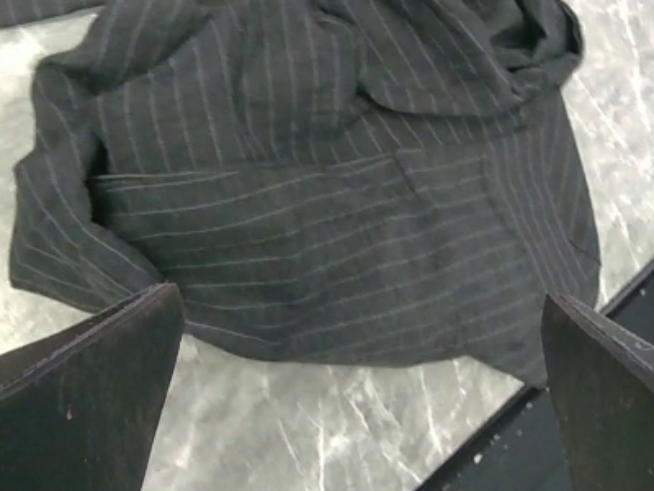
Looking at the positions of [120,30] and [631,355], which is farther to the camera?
[120,30]

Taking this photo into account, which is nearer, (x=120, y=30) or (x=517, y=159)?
(x=120, y=30)

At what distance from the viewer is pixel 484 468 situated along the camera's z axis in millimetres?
373

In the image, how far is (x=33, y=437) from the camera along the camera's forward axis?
9.3cm

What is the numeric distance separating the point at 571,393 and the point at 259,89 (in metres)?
0.233

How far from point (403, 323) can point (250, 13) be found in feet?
0.562

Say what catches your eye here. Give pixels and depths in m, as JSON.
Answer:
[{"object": "dark striped cloth", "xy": [308, 143], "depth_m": 0.346}]

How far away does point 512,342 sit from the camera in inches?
14.68

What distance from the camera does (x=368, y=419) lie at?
35.7 centimetres

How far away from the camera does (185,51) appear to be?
0.298 meters

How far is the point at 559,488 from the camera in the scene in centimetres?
38.6

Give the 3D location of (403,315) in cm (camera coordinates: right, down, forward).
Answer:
(3.9, 3.5, 32.6)

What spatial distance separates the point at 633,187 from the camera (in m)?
0.460

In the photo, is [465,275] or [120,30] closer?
[120,30]

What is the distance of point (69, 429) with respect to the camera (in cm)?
10.3

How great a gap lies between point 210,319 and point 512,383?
0.658 ft

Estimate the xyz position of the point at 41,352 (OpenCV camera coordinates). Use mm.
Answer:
(-45, 17, 105)

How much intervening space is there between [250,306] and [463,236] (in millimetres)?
123
